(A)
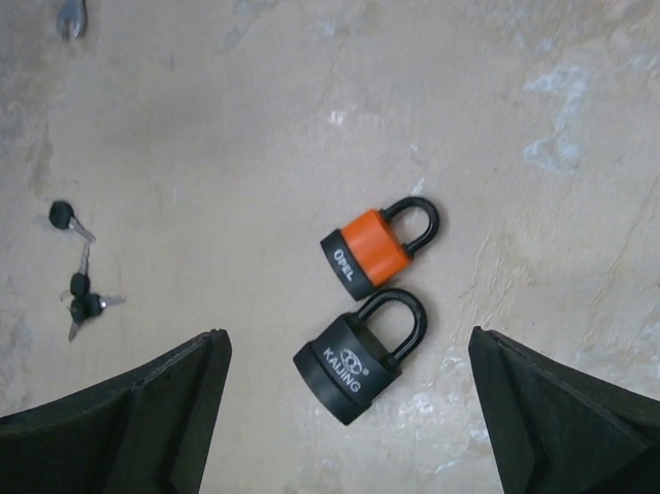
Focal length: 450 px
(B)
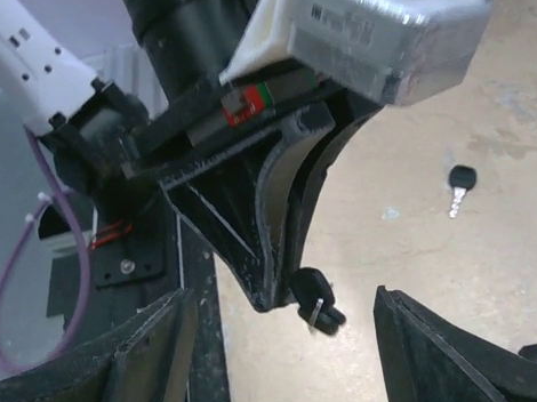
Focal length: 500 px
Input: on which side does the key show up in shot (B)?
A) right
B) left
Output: A
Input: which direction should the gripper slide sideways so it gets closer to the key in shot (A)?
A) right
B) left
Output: B
